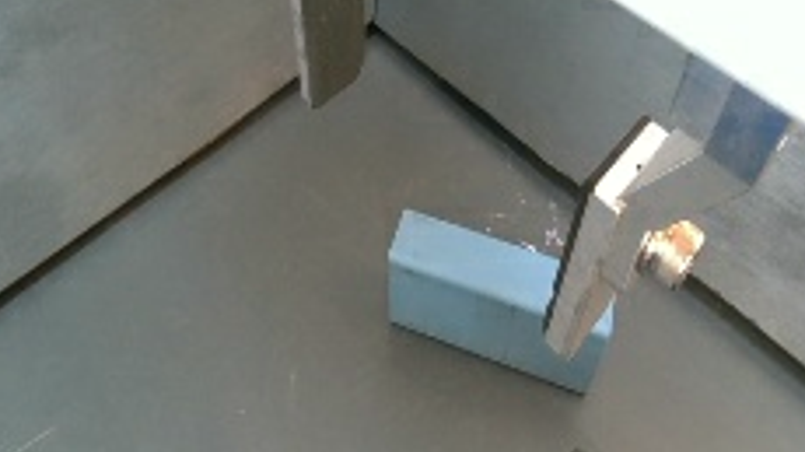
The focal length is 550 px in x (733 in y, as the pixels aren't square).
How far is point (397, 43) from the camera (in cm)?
38.9
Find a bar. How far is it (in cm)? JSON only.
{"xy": [495, 292], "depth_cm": 24.0}
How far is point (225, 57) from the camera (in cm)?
33.4
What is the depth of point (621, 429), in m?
0.254
